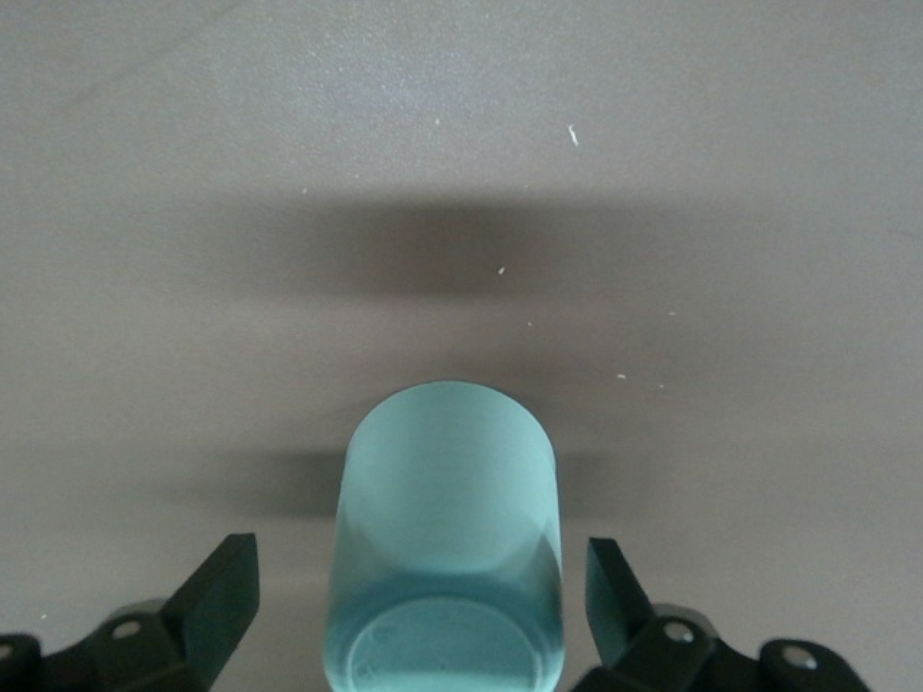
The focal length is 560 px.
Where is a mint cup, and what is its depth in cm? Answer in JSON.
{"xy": [447, 570], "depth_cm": 11.9}
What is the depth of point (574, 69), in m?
0.159
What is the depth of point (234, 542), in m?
0.141
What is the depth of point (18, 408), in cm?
19.1
